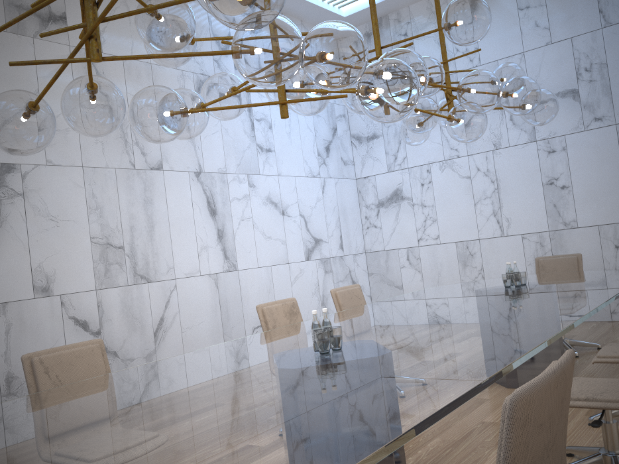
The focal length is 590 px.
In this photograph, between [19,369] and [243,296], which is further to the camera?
[243,296]

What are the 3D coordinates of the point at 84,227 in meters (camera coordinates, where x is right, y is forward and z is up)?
(-2.25, 5.90, 0.05)

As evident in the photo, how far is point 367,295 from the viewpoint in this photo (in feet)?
32.0

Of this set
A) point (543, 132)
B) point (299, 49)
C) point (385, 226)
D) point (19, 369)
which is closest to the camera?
point (299, 49)

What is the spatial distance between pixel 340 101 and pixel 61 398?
7878 mm

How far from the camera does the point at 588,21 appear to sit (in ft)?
24.8

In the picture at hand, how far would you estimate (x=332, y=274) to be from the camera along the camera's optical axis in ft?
29.7

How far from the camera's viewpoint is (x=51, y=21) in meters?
5.88

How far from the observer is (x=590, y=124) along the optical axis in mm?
7614

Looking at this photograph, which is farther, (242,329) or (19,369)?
(242,329)

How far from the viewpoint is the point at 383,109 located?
2.50 metres

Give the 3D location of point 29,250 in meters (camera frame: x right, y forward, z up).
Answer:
(-2.58, 5.44, -0.17)

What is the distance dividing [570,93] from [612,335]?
3193mm

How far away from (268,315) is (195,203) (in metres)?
2.80

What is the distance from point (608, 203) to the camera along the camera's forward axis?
7534mm

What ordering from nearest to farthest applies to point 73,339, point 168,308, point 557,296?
point 557,296 < point 73,339 < point 168,308

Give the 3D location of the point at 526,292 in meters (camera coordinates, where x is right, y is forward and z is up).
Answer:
(1.70, 4.58, -0.47)

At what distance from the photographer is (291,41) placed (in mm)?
2197

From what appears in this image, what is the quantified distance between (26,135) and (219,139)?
16.8 feet

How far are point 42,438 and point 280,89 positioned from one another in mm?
1890

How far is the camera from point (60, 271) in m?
5.65

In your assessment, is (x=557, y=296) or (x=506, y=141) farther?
(x=506, y=141)

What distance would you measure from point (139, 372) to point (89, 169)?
348cm
